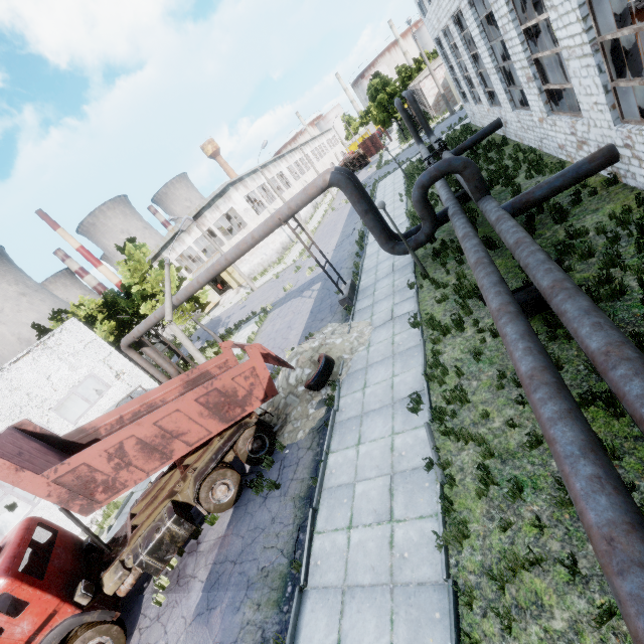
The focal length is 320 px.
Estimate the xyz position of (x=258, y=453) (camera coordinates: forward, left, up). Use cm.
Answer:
(1026, 204, -418)

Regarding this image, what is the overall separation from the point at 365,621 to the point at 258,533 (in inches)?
151

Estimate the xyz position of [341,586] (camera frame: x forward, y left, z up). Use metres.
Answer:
(6.00, -0.37, -4.92)

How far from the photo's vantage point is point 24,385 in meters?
15.2

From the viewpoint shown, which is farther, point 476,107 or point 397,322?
point 476,107

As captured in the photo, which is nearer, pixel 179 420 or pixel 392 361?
pixel 179 420

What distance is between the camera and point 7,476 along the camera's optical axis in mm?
6938

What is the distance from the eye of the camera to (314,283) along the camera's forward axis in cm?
2217

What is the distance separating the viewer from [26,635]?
7.12 metres

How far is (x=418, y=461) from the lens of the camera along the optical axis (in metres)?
6.91

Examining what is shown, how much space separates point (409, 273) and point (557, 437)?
1030 centimetres

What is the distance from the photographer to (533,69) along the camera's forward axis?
446 inches

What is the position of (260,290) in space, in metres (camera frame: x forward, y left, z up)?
(33.03, 6.35, 3.25)

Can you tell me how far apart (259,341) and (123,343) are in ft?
27.1

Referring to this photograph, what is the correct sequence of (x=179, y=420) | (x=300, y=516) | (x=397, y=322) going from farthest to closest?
(x=397, y=322) > (x=179, y=420) > (x=300, y=516)

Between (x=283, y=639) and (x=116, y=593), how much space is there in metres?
5.58

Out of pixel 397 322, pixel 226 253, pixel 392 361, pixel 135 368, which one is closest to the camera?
pixel 392 361

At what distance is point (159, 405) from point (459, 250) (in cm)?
1217

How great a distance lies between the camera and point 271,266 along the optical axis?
3984 cm

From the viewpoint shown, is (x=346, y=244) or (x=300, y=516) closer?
(x=300, y=516)

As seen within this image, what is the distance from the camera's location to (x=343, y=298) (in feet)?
49.2

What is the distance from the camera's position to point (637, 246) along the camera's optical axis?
7.09 m

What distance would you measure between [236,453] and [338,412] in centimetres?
339
